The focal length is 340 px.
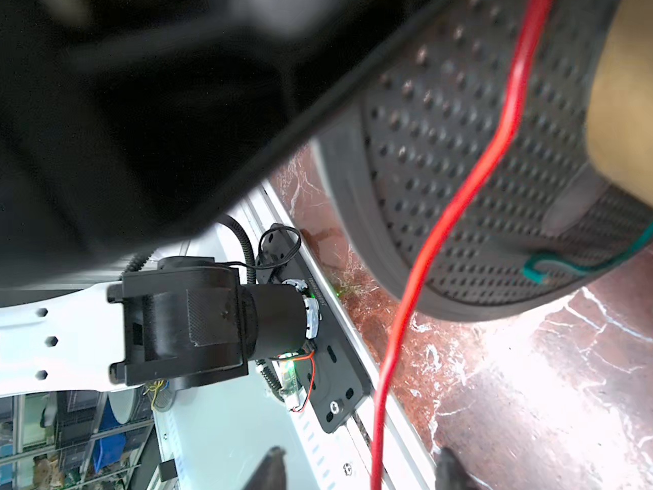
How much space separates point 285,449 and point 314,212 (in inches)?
9.18

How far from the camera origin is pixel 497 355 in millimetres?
193

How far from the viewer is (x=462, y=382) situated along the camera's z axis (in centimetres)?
21.0

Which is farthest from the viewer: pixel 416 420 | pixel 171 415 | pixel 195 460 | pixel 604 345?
pixel 171 415

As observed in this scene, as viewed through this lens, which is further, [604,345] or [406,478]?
[406,478]

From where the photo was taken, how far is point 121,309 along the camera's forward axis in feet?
0.75

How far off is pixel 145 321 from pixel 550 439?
25.0cm

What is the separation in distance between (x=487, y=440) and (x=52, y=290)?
11.71 inches

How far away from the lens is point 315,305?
0.31m

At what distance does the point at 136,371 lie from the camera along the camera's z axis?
221mm

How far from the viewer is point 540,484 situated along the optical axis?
0.17m

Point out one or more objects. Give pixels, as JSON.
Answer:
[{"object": "red cable", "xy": [472, 189]}]

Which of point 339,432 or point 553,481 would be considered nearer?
point 553,481

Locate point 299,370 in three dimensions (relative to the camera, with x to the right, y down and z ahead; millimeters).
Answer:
(-25, 117, 333)

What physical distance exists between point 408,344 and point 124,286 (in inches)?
7.66

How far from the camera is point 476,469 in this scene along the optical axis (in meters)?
0.20

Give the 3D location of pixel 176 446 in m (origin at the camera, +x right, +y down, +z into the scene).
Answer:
(-0.258, 0.331, 0.604)

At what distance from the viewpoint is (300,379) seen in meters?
0.33
